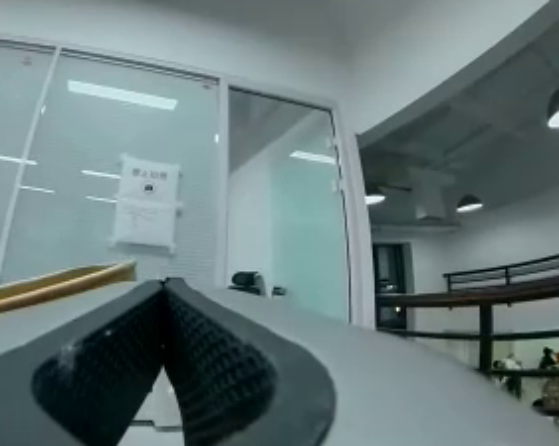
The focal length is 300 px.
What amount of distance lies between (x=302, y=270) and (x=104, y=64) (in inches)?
72.42

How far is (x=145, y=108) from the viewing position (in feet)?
4.90

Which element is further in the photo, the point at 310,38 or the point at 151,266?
the point at 310,38

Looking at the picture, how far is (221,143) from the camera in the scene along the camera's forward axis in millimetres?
1696

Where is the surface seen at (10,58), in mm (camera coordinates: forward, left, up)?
(1073, 1515, 896)

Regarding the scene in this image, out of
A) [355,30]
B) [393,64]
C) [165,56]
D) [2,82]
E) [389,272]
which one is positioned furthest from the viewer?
[389,272]

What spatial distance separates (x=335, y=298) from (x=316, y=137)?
1097mm

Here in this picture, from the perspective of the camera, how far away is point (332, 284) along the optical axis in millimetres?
2112

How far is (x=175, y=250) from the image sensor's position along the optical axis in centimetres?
149.4

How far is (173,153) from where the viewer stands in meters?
1.55

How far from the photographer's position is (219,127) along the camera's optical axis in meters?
1.72

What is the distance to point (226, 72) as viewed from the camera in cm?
181.5

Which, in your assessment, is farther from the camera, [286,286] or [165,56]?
[286,286]

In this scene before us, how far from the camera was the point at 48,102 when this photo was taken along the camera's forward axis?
1.19 meters

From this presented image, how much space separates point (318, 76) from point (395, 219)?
3.13m

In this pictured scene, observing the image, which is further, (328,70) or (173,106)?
(328,70)

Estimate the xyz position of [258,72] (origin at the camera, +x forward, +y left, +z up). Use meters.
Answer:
(1.949, 0.096, 1.034)

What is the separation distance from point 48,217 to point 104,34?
4.003 ft

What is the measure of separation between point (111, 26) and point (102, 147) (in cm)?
89.2

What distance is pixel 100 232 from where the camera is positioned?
51.27 inches

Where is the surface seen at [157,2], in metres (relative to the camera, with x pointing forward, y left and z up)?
(1.627, 0.779, 1.556)

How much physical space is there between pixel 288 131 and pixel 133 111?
1091 mm

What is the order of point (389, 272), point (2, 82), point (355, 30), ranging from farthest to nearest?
point (389, 272) > point (355, 30) > point (2, 82)
